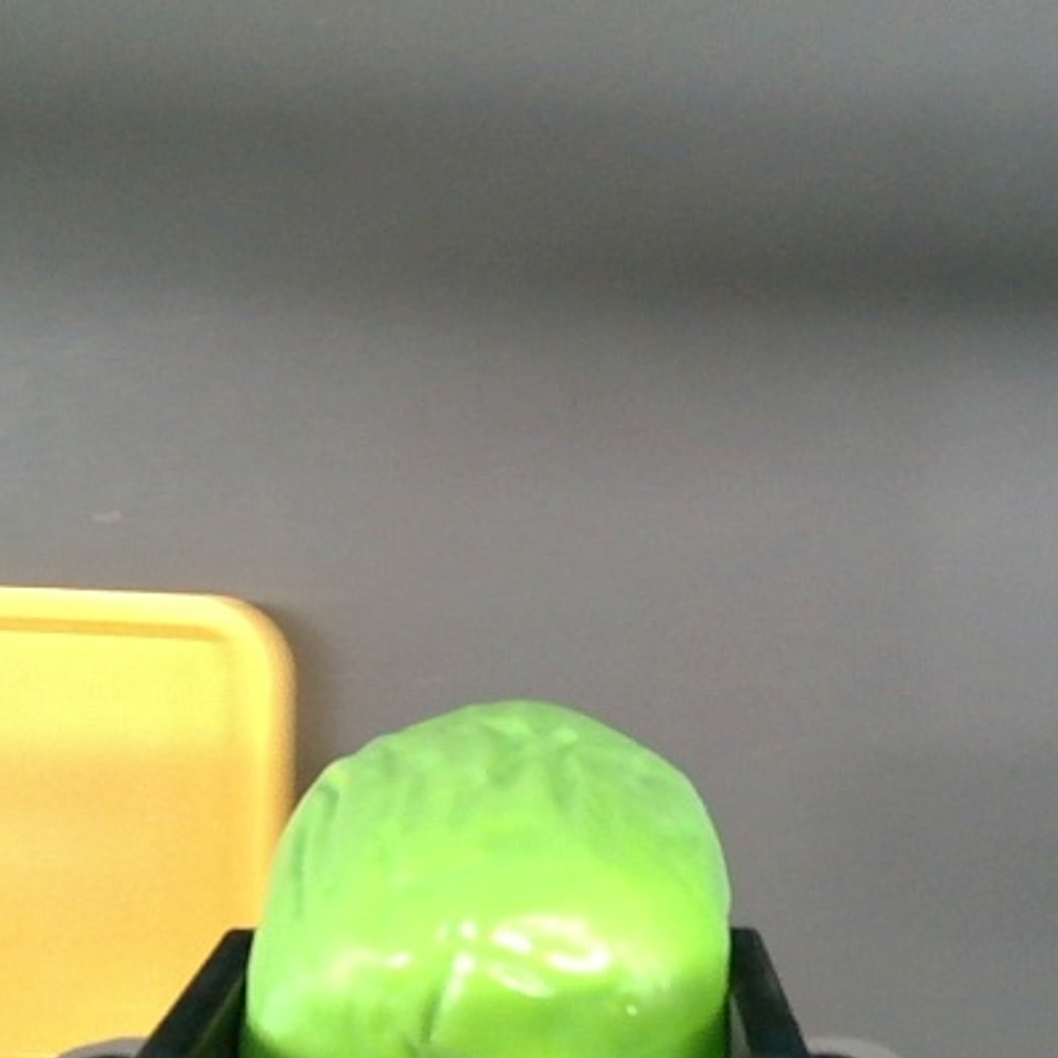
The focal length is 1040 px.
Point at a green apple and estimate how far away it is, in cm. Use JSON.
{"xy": [487, 981], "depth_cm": 13.1}
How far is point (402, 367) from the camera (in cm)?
48.4
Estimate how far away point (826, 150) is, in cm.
47.5
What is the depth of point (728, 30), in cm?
47.0
